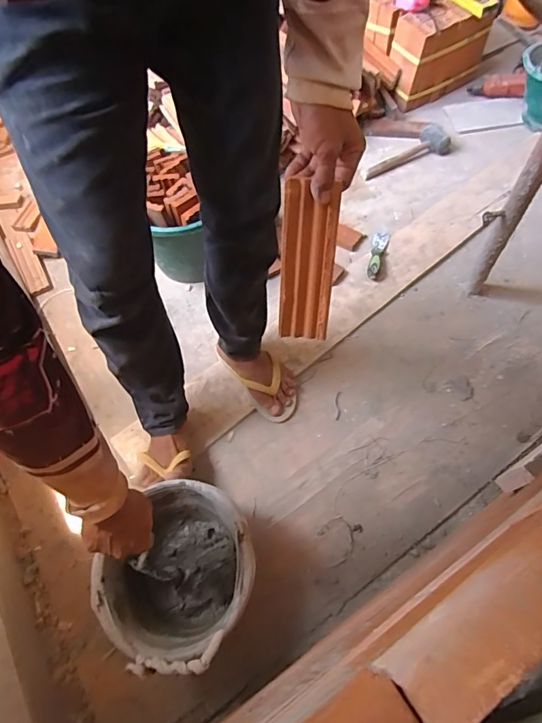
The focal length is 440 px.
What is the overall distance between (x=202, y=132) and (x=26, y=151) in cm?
20.9

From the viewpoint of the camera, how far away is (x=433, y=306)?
107.4 cm

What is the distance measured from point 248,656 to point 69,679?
12.03 inches

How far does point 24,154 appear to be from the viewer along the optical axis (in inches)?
20.41

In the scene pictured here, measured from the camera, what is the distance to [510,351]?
100.0cm

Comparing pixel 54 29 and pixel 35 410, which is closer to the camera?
pixel 35 410

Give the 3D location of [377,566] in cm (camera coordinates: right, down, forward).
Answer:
(19.6, 37.8, 78.2)

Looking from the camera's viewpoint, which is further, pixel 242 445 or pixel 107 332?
pixel 242 445

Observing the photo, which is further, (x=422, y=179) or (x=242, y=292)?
(x=422, y=179)

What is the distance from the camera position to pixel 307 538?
2.683 ft

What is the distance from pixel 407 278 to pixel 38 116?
2.891ft

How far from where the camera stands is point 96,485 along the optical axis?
1.607 feet

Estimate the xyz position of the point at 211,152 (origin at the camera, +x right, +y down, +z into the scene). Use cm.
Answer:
(-8.0, -28.1, 60.6)

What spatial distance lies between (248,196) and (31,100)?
10.69 inches

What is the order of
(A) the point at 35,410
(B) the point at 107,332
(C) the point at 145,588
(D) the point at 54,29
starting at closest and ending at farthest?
(A) the point at 35,410 < (D) the point at 54,29 < (B) the point at 107,332 < (C) the point at 145,588

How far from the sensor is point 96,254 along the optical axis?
1.856 ft

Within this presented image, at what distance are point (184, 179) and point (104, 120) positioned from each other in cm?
54.2

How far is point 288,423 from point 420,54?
3.999 ft

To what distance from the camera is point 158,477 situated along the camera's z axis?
803mm

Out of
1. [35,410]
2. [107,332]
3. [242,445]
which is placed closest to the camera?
[35,410]

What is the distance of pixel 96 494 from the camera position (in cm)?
49.7

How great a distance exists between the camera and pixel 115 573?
69.1 cm

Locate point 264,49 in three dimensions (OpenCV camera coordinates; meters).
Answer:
(-0.007, -0.374, 0.543)
